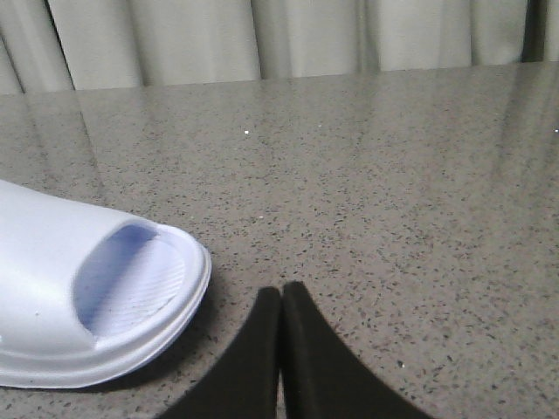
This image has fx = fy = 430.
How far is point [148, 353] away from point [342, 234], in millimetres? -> approx 134 millimetres
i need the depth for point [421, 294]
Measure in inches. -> Its depth is about 8.3 inches.
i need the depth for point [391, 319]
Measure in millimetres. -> I'd estimate 199 millimetres.
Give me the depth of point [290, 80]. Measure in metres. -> 0.588 metres or so.
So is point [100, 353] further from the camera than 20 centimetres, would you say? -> no
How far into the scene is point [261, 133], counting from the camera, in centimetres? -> Depth: 41.9 centimetres.
